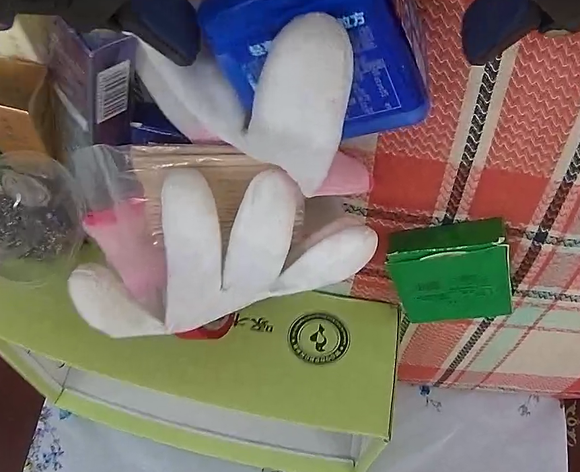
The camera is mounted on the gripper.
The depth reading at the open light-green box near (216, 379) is 274 millimeters.
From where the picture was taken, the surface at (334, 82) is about 119 millimeters away.
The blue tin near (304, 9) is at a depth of 118 millimeters.
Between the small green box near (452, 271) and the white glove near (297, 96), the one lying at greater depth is the small green box.
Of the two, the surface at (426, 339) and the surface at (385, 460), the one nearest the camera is the surface at (426, 339).
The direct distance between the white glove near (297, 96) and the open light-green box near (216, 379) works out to 196 millimeters.
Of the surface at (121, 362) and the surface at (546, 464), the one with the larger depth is the surface at (546, 464).
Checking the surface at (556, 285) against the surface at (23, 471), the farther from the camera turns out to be the surface at (23, 471).
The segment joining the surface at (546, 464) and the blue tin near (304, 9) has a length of 428 millimeters.
